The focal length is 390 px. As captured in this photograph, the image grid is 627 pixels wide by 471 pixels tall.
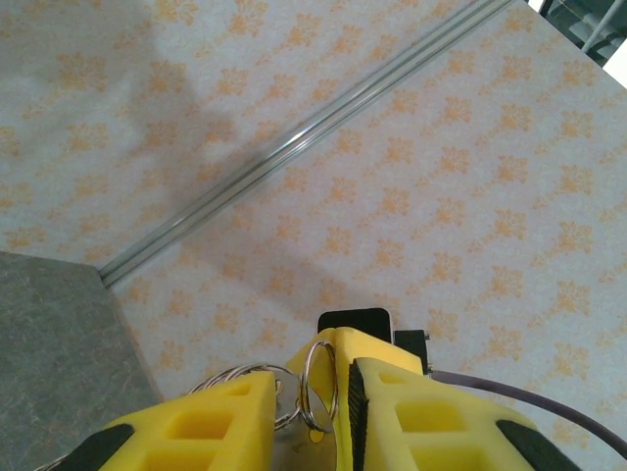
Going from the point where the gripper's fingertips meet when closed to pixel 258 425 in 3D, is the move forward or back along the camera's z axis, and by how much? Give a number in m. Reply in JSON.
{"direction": "back", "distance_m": 0.027}

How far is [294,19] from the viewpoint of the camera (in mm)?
497

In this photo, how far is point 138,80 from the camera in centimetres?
44.7

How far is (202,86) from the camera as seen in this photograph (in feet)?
1.67

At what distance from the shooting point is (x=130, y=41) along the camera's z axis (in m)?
0.40

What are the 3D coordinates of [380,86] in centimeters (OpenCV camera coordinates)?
(13.2, -27.4, 70.5)

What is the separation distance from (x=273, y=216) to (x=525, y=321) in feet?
1.49

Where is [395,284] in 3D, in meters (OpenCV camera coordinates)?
(0.146, 0.080, 0.648)

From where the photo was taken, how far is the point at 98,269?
2.393 feet

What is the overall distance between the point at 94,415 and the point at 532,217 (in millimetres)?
715

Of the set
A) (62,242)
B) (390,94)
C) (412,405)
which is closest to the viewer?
(412,405)

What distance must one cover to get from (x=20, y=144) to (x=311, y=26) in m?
0.39

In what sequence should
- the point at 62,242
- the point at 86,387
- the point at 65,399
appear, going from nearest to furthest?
the point at 65,399 < the point at 86,387 < the point at 62,242

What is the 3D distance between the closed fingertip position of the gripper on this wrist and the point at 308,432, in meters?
0.03

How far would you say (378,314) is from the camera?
0.21 m

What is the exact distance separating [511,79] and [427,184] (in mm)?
239

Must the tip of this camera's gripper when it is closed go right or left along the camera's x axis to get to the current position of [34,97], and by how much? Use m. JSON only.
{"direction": "left", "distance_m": 0.284}

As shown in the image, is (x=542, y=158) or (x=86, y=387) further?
(x=542, y=158)

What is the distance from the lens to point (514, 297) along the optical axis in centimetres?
60.4

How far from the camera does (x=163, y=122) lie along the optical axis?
1.713 ft

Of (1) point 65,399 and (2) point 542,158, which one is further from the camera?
(2) point 542,158

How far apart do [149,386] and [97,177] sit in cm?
35.7

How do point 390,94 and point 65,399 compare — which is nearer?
point 65,399

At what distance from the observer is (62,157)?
18.70 inches

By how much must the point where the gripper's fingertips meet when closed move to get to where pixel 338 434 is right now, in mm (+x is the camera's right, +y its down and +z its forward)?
(7, 20, 13)

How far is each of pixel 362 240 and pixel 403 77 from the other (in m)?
0.31

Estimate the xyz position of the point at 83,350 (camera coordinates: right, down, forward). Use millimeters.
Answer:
(-334, 169, 567)
